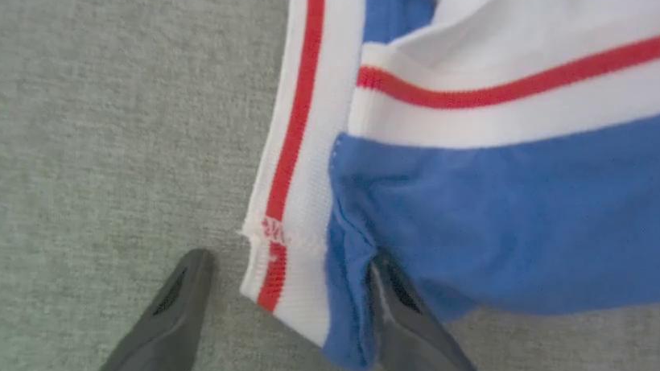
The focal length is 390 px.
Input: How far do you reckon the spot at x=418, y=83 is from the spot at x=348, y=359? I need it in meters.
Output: 0.07
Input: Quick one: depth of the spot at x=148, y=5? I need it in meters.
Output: 0.10
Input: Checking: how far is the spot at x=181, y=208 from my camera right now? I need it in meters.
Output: 0.10
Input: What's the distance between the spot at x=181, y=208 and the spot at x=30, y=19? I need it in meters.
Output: 0.06
